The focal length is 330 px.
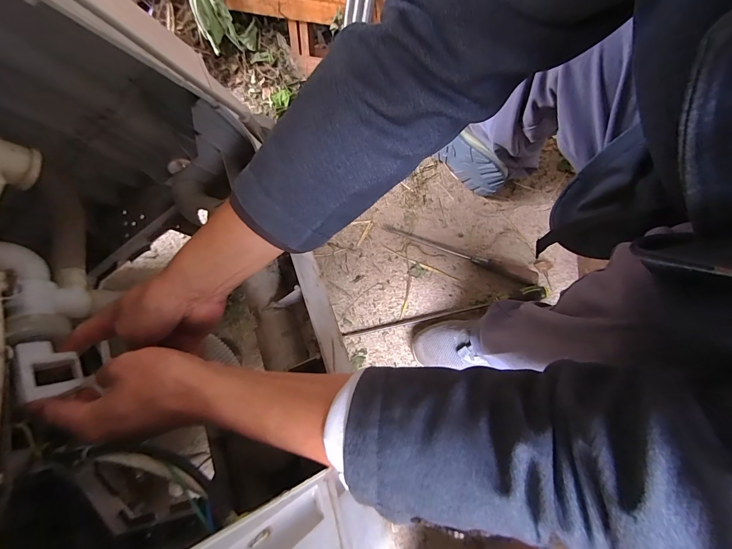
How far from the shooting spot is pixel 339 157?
0.243 m

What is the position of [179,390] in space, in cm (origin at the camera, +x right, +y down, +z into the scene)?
(-13.3, 8.2, 23.5)

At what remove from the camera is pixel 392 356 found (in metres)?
0.609

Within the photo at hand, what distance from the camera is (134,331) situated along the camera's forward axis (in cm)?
28.4

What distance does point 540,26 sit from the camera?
6.97 inches

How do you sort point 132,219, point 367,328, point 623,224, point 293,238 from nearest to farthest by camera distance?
point 293,238
point 623,224
point 132,219
point 367,328

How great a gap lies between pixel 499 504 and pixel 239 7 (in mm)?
882

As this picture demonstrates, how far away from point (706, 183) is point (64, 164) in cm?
66.3

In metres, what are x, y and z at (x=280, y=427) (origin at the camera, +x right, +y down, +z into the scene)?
(-0.058, 0.103, 0.224)

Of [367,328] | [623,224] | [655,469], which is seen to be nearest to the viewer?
[655,469]

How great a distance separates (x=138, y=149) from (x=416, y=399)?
0.500 m

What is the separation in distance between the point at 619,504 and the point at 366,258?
1.782 feet

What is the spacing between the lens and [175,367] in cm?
24.3

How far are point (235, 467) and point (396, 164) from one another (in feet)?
1.207

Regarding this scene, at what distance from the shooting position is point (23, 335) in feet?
0.942

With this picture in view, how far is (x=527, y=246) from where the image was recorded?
671mm

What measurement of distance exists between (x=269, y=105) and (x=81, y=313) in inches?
23.73

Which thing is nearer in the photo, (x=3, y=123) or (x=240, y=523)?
(x=240, y=523)

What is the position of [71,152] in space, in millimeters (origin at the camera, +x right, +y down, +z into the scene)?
(-406, -168, 455)

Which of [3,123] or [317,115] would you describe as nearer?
[317,115]

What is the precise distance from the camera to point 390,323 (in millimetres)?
625

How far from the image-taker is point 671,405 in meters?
0.149
